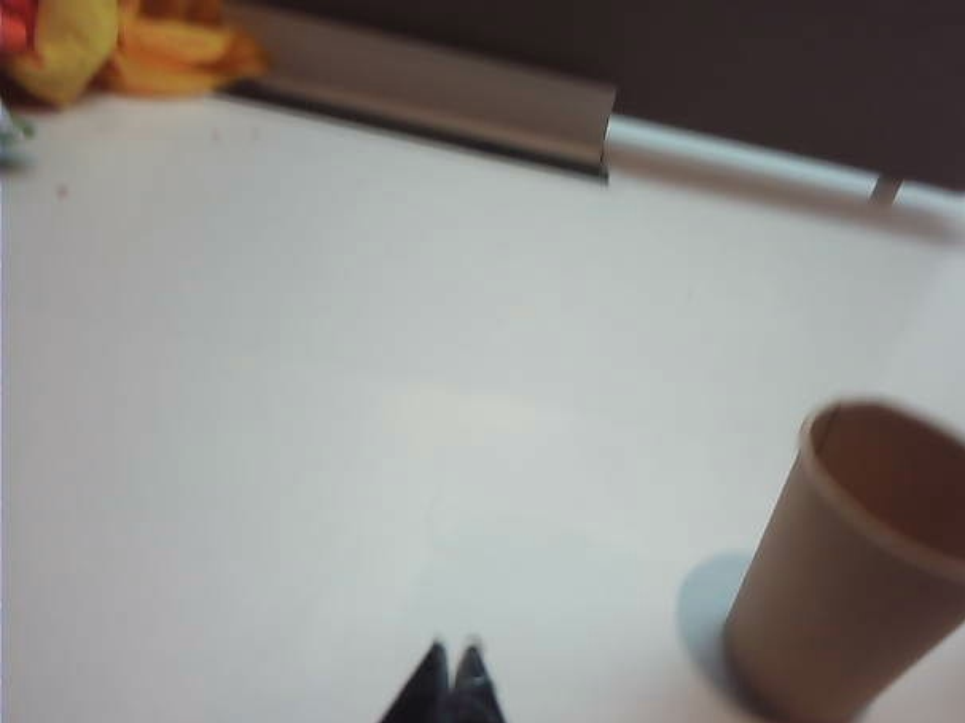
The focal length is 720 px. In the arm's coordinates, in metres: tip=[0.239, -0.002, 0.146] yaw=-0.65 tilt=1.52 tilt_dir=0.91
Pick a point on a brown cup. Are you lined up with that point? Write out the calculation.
Brown cup: at (867, 564)
Going straight down, the gripper lands: below the picture
Error right in the picture ≈ 0.113 m
Error up in the picture ≈ 0.086 m
Picture right, in the arm's axes = (cos(yaw), sin(yaw)) = (cos(-0.65), sin(-0.65)) = (0.796, -0.605)
Picture up, in the arm's axes = (-sin(yaw), cos(yaw)) = (0.605, 0.796)
Move = error right × picture right + error up × picture up = 0.113 × (0.796, -0.605) + 0.086 × (0.605, 0.796) = (0.142, 0.000) m
New position = tip + move = (0.239, -0.002) + (0.142, 0.000) = (0.381, -0.002) m
Length of the move = √(0.142² + 0.000²) = 0.142 m
Lined up (within 0.02 m)? 0.142 ≥ 0.02, so no
